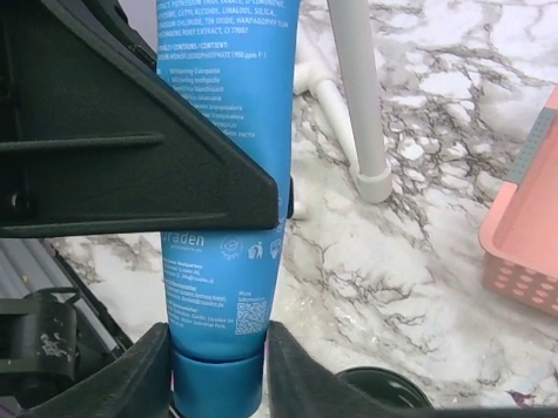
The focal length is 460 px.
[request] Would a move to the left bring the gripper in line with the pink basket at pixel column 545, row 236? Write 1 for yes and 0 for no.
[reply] 0
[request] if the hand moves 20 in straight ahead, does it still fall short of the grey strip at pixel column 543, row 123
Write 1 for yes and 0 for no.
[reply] 0
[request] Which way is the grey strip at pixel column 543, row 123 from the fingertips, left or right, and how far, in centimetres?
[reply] right by 25.5 cm
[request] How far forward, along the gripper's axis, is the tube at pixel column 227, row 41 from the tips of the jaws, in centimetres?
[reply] 2.9 cm
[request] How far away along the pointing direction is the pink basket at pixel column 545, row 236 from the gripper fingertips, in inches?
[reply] 8.2 in
